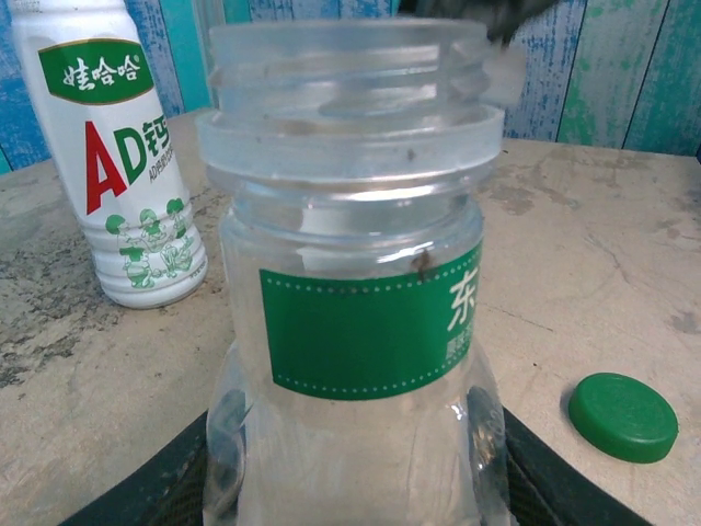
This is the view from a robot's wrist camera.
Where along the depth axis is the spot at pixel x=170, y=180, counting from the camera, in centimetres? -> 24.0 cm
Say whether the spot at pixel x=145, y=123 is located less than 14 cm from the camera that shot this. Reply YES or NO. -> NO
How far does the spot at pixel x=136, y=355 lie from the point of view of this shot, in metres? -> 0.232 m
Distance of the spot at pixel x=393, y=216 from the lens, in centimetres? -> 7.1 cm
